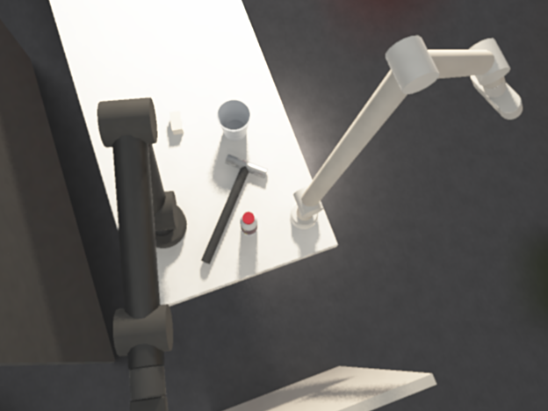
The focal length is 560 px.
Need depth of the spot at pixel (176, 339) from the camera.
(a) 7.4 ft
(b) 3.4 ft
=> (a)
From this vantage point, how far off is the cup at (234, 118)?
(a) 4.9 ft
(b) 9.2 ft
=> (a)
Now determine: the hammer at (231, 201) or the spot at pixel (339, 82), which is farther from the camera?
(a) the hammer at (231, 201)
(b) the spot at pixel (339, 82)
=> (b)
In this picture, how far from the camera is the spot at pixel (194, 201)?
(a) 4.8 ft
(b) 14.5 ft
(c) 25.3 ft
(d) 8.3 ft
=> (a)
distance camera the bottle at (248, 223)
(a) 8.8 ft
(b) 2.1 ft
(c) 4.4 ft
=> (c)
